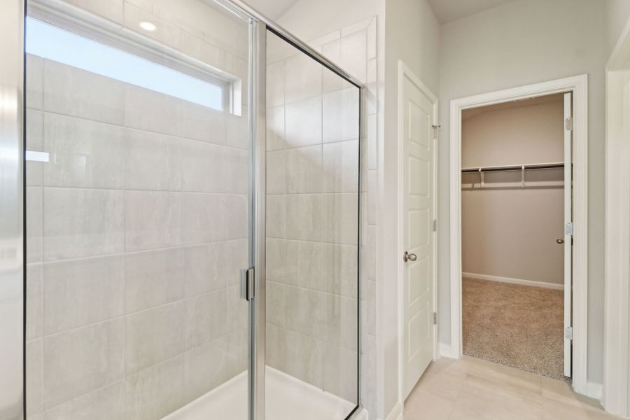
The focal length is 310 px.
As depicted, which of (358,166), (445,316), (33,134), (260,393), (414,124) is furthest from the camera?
(445,316)

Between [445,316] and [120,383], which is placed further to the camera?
[445,316]

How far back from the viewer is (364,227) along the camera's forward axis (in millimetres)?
1741

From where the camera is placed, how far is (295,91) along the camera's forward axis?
1.48 m

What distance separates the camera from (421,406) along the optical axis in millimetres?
1971

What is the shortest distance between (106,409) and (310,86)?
175 centimetres

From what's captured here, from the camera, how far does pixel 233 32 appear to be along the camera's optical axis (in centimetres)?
128

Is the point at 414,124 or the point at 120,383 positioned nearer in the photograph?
the point at 120,383

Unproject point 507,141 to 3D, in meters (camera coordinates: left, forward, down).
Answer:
(-2.86, 4.62, -1.03)

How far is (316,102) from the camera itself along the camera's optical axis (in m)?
1.60

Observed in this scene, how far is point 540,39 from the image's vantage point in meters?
2.21

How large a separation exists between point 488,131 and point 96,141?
16.7ft

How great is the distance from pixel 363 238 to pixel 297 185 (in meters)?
0.51

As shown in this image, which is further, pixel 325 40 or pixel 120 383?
pixel 325 40

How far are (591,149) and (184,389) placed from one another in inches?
110

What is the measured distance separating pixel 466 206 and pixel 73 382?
5.17 meters

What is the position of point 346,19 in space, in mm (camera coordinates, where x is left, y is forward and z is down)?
(-180, 1792, -1101)

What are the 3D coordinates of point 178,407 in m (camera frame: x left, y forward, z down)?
(0.68, 1.55, 0.98)

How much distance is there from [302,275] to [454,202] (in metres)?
1.58

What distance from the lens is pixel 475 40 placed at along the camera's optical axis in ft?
8.02

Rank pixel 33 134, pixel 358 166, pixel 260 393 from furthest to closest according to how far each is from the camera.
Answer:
pixel 358 166
pixel 260 393
pixel 33 134

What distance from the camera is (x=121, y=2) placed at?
1301 mm

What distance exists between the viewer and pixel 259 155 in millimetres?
1203
